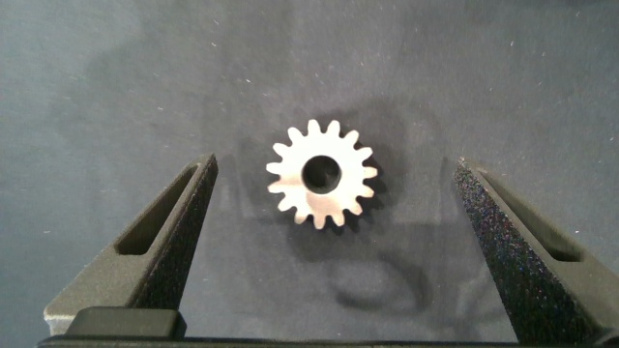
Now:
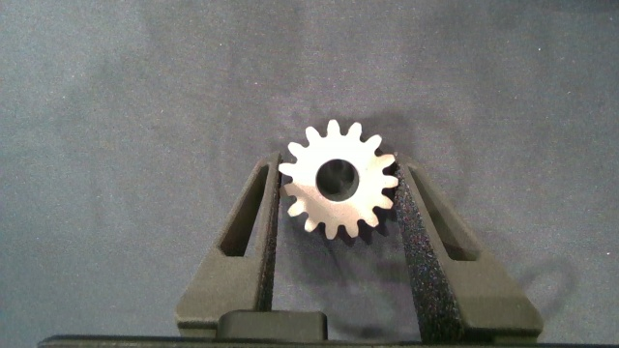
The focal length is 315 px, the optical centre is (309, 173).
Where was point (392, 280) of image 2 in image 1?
[380, 262]
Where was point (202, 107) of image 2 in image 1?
[198, 105]
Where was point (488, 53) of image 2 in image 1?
[465, 48]
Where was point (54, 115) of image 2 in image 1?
[58, 116]
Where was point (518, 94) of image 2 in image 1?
[493, 86]
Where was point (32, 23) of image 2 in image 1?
[33, 28]
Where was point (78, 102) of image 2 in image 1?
[80, 103]
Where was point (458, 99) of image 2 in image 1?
[438, 92]
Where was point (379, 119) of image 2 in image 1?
[364, 112]
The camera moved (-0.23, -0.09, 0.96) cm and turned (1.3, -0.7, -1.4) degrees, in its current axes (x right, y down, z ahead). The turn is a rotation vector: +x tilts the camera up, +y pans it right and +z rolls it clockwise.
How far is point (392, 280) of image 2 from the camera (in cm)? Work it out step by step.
In image 1: (380, 262)
Lens distortion: small
Corrected for the turn = (380, 262) rotated by (-1.3, 0.7, 1.4) degrees = (382, 272)
Parallax in x = 382 − 392 = -10 px
Pixels from centre = 382 − 309 = 73 px
Depth = (focal length × move right − pixels from centre × move ahead) ÷ parallax = (315 × (-0.23) − 73 × 0.96) ÷ (-10) = (-72.45 − 70.08) ÷ (-10) = -142.53 ÷ (-10) = 14.3 cm
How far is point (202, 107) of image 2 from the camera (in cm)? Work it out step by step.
In image 1: (198, 105)
Lens distortion: small
Corrected for the turn = (198, 105) rotated by (-1.3, 0.7, 1.4) degrees = (204, 110)
Parallax in y = 110 − 107 = 3 px, too small to triangulate
Depth by eye ≈ 13.3 cm
